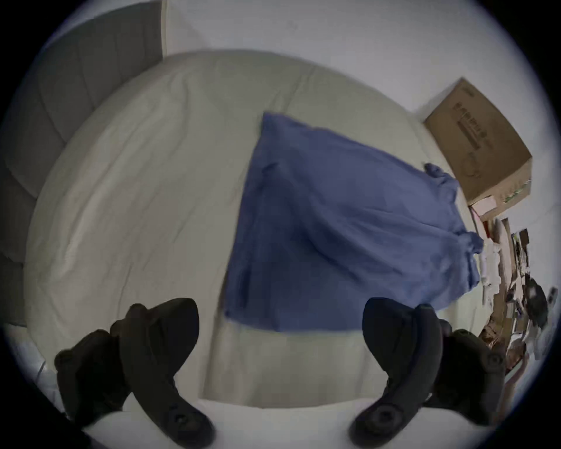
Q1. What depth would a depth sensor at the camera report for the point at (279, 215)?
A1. 17.4 centimetres

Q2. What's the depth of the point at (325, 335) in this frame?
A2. 14.0 centimetres

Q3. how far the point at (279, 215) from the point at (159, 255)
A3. 12.9 centimetres

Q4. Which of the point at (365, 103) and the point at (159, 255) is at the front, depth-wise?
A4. the point at (159, 255)

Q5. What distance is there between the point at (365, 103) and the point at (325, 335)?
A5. 57.9 centimetres

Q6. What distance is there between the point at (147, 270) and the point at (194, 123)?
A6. 21.1 centimetres

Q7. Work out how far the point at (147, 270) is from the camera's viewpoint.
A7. 12.3 centimetres

